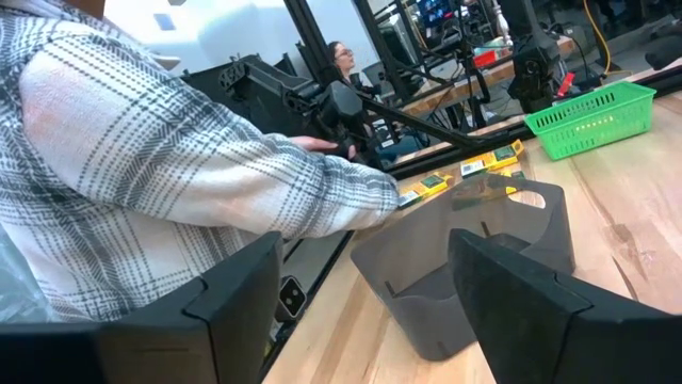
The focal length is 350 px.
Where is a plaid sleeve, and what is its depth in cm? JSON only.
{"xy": [147, 147], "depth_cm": 33.7}
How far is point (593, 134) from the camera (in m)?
0.503
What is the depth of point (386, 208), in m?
0.520
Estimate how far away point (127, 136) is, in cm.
32.9
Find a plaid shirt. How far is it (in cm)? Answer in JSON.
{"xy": [147, 181], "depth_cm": 34.8}
